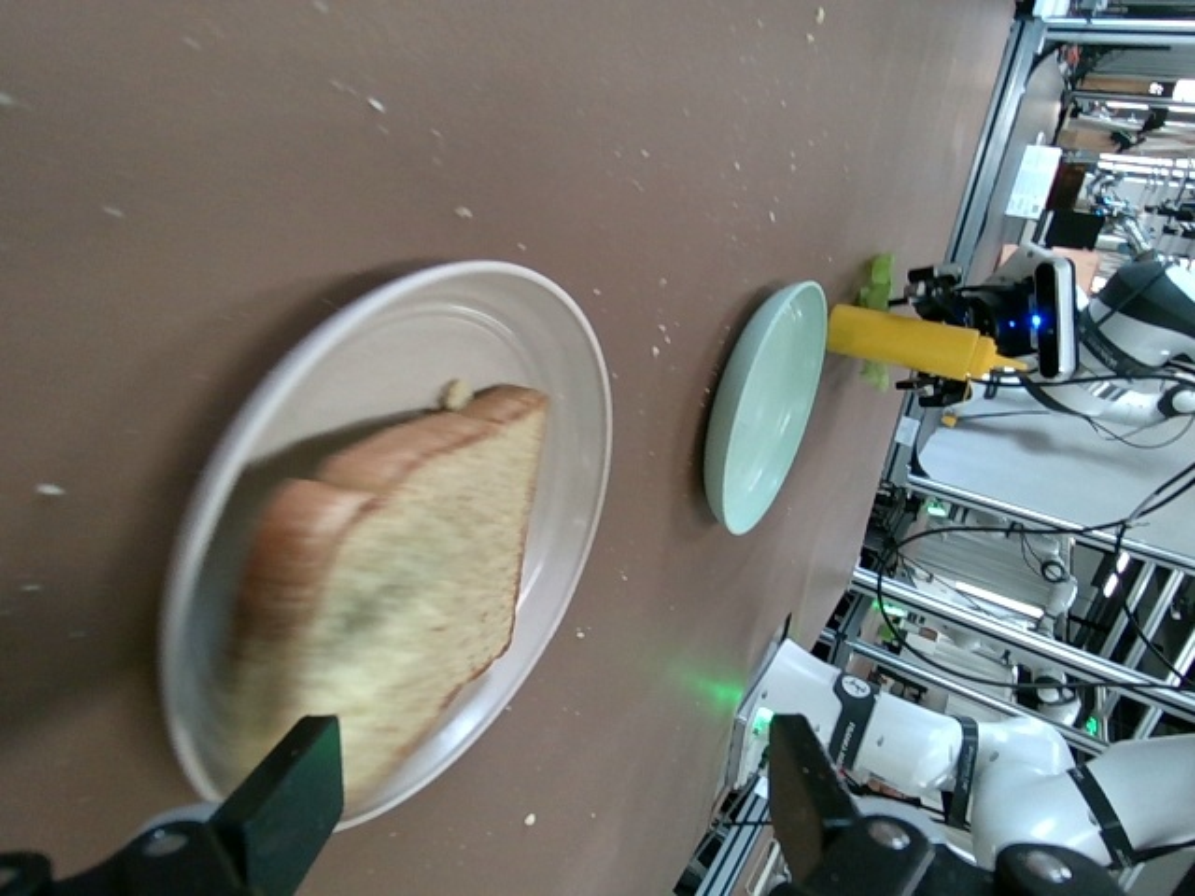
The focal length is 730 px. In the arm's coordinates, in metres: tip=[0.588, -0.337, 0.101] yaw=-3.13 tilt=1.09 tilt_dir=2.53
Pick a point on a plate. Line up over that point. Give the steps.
Plate: at (478, 322)
Going straight down, the gripper lands at: (330, 600)
Gap right in the picture ≈ 0.096 m
Gap up in the picture ≈ 0.038 m
Picture right, in the arm's axes = (cos(yaw), sin(yaw)) = (cos(-3.13), sin(-3.13)) = (-1.000, -0.012)
Picture up, in the arm's axes = (-sin(yaw), cos(yaw)) = (0.012, -1.000)
Move = gap right * picture right + gap up * picture up = 0.096 * (-1.000, -0.012) + 0.038 * (0.012, -1.000) = (-0.096, -0.039) m
Goal = tip + move = (0.588, -0.337) + (-0.096, -0.039) = (0.492, -0.376) m
Distance to move = sqrt((-0.096)^2 + (-0.039)^2) = 0.104 m
Lined up already (within 0.02 m)? 0.104 >= 0.02, so no
